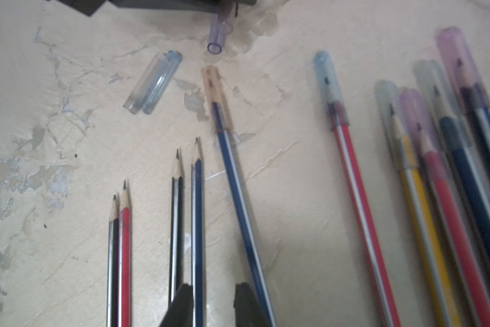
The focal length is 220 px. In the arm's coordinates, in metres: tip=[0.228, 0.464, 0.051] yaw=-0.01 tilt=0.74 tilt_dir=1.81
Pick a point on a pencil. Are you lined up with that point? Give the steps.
Pencil: at (176, 274)
Spot straight below the gripper: (228, 283)
Gap right in the picture ≈ -0.032 m
Gap up in the picture ≈ 0.004 m
Picture right, in the arm's axes = (cos(yaw), sin(yaw)) = (cos(-0.01), sin(-0.01)) = (1.000, -0.010)
Picture up, in the arm's axes = (-sin(yaw), cos(yaw)) = (0.010, 1.000)
Move = gap right × picture right + gap up × picture up = -0.032 × (1.000, -0.010) + 0.004 × (0.010, 1.000) = (-0.032, 0.004) m
New position = tip + move = (0.228, 0.464) + (-0.032, 0.004) = (0.196, 0.468) m
Distance to move = √((-0.032)² + 0.004²) = 0.032 m
Lined up (within 0.02 m)? 0.032 ≥ 0.02, so no
